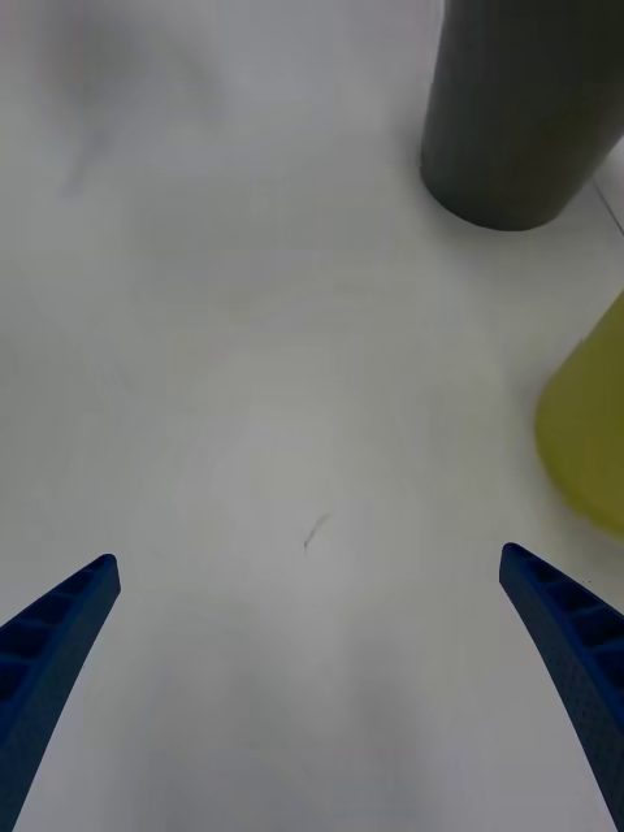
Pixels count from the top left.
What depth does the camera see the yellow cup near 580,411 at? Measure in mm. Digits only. 335
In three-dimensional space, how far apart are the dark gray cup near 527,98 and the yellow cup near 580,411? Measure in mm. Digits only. 226
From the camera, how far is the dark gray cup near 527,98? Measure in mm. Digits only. 359
